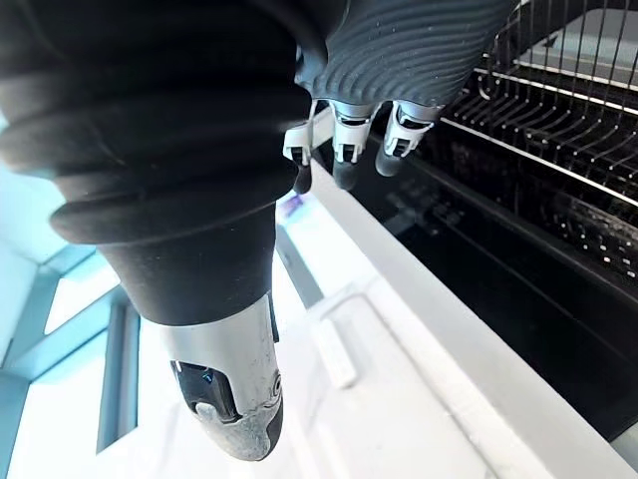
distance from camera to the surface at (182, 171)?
~0.05 m.
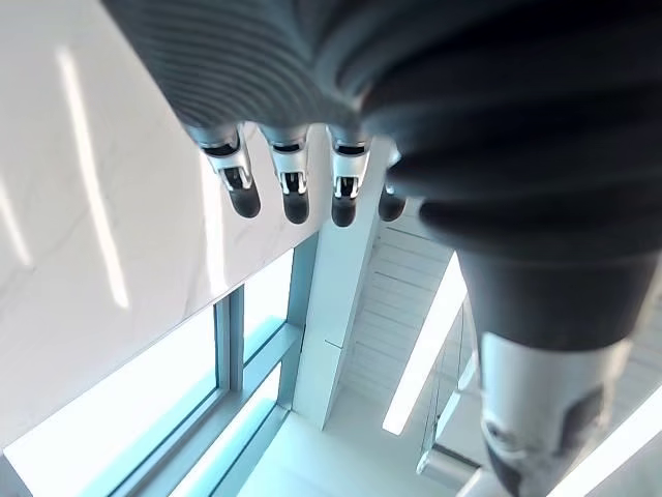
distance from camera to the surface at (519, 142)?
~0.08 m.
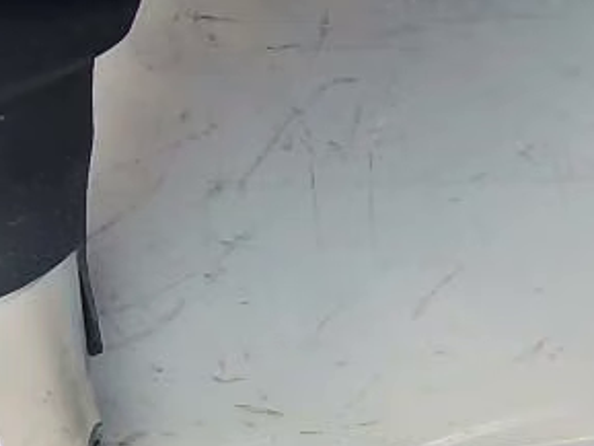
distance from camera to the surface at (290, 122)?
~0.08 m.
